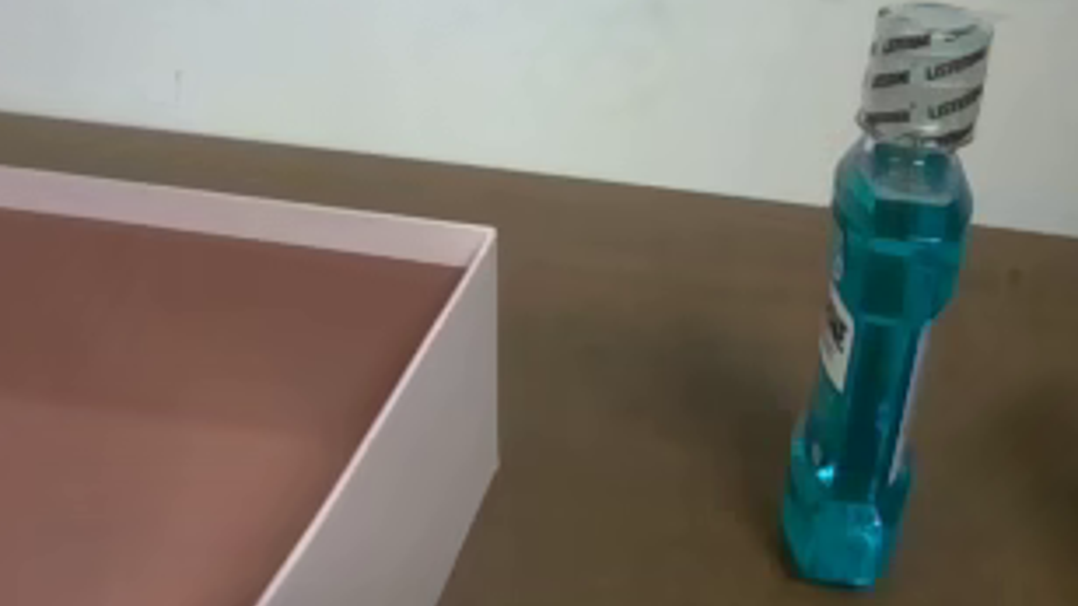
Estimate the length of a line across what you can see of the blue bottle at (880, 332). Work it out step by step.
Actual span ≈ 17.6 cm
Edges: (840, 582), (934, 4)
Span in pixels = √((934 - 840)² + (582 - 4)²) = 586 px
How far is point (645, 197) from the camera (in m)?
0.617
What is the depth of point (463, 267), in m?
0.360
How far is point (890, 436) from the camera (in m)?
0.336
